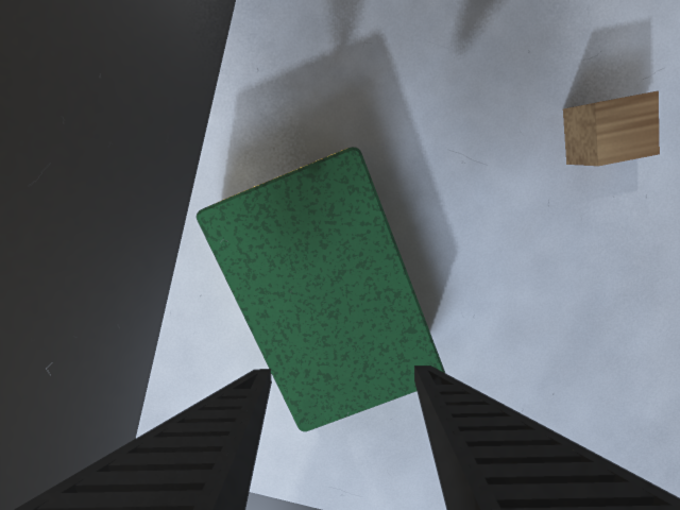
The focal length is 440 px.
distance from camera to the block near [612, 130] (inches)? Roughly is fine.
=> about 6 in
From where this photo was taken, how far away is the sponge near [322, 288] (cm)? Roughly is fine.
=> about 15 cm
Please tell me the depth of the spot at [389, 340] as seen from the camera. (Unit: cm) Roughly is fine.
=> about 16 cm
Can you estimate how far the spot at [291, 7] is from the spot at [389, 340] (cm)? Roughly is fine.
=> about 13 cm
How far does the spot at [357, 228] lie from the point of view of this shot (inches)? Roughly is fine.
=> about 6 in
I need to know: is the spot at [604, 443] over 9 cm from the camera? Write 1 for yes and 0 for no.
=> 1
